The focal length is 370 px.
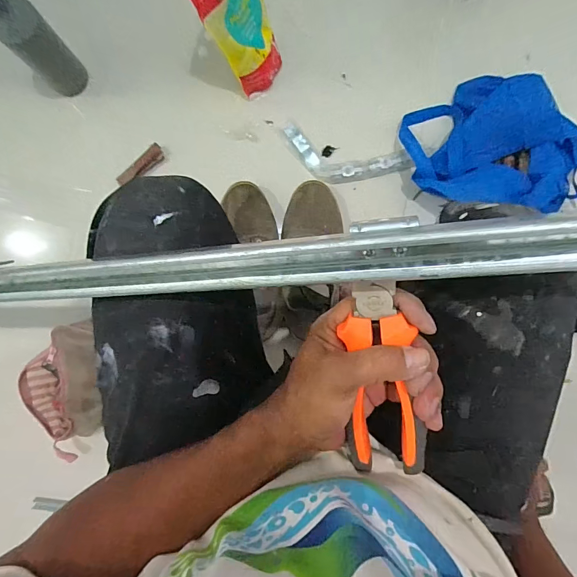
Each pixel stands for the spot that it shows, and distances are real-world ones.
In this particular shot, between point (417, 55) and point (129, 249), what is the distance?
2.561 ft

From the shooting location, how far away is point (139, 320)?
30.6 cm

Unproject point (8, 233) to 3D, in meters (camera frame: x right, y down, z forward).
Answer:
(-1.592, -0.311, 2.060)

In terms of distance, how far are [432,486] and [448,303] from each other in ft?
0.492

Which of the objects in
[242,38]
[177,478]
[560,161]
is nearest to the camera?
[177,478]

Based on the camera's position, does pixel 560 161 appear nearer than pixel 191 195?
No

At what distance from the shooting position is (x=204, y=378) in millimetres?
331

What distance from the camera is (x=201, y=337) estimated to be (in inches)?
12.91

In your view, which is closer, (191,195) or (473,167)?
(191,195)

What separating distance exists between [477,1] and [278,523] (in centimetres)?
92.4

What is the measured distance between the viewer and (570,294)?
0.987ft

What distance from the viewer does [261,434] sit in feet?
0.916

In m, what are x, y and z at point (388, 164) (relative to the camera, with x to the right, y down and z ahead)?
(0.184, -0.230, 0.706)

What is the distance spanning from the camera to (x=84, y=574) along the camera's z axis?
9.30 inches

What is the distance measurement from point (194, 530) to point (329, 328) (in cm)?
18.2

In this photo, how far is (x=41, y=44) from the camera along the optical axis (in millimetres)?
593

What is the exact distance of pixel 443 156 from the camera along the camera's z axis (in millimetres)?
679

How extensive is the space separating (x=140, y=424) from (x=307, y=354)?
0.527 feet

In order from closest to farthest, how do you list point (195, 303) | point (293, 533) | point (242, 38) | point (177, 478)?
point (293, 533), point (177, 478), point (195, 303), point (242, 38)

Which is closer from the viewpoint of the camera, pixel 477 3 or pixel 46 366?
pixel 46 366

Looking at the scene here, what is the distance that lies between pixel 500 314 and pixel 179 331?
10.25 inches

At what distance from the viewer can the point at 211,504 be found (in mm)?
277

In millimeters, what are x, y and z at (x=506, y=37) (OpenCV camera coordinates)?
(423, -490, 750)
